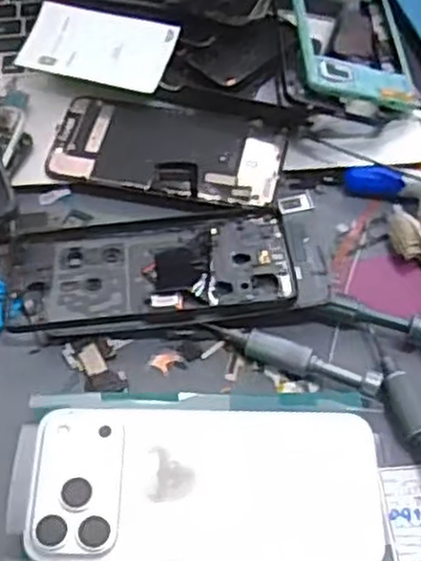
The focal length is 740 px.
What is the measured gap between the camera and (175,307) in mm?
411

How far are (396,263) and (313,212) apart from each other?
60 millimetres

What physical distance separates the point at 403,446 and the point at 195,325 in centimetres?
12.7

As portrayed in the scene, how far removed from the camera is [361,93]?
1.591 feet

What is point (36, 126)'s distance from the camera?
488mm

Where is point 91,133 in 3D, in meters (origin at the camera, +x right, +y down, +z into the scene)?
(-0.077, -0.094, 0.487)

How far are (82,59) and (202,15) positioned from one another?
3.30 inches

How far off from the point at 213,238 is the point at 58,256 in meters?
0.093

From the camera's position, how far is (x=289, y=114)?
19.30 inches

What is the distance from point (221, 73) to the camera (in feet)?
1.646

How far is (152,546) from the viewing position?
320 millimetres

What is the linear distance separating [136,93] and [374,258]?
0.186m

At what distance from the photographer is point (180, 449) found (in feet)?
1.127

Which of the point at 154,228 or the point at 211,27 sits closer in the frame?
the point at 154,228

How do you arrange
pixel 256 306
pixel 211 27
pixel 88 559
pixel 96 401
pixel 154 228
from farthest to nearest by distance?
pixel 211 27 > pixel 154 228 > pixel 256 306 > pixel 96 401 > pixel 88 559

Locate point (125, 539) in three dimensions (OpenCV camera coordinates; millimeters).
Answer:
(-38, 116, 321)

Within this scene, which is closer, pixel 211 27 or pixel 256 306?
pixel 256 306

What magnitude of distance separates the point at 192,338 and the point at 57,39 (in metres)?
0.236

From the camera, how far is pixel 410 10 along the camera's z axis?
1.786ft

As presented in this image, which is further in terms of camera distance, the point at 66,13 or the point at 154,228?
the point at 66,13

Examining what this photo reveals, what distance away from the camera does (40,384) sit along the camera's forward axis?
15.63 inches

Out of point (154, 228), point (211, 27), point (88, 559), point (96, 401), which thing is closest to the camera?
point (88, 559)

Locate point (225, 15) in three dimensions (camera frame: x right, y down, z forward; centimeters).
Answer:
(0.9, -17.1, 50.3)
